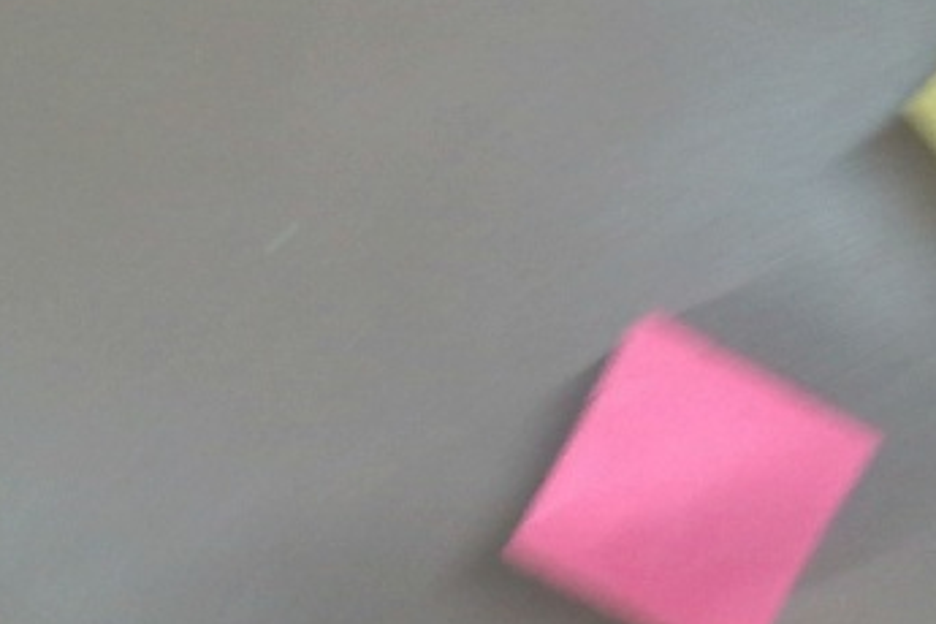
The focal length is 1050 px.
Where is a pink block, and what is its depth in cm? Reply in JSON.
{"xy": [693, 489], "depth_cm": 23.3}
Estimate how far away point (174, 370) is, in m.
0.297
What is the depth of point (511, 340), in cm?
29.1
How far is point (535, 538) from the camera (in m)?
0.235
